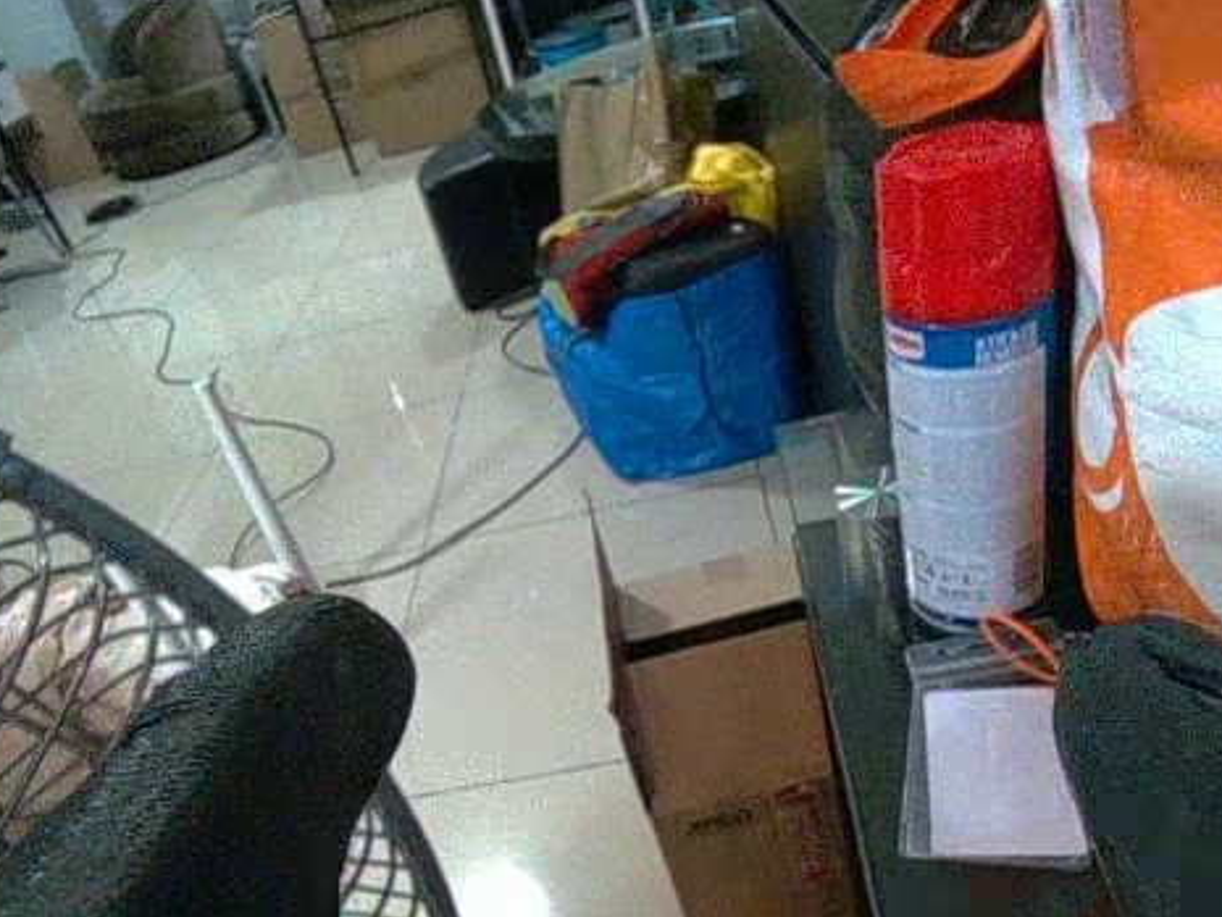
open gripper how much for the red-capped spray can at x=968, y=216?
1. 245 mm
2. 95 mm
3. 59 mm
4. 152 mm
3.
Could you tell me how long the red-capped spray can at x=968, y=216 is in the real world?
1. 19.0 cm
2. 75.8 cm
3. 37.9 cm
1.
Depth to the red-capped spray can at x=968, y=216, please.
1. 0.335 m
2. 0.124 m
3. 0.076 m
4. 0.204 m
1.
